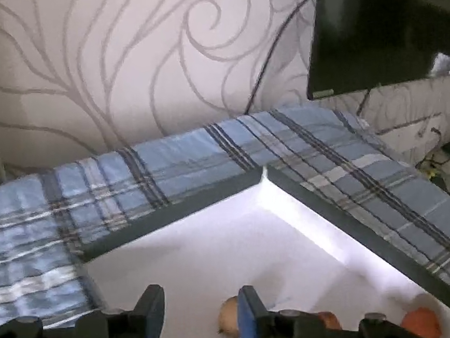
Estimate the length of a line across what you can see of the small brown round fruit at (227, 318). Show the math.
Physical span ≈ 2.3 cm
Edges: (226, 299), (229, 336)
Span in pixels = sqrt((229 - 226)^2 + (336 - 299)^2) = 37 px
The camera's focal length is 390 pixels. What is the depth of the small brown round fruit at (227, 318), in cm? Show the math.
Depth = focal length * physical span / span in pixels = 390 * 2.3 / 37 = 24.2 cm
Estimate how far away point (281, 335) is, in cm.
10.3
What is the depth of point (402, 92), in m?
0.80
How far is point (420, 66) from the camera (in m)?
0.66
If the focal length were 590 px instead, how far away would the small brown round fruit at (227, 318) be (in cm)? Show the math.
Depth = focal length * physical span / span in pixels = 590 * 2.3 / 37 = 36.7 cm
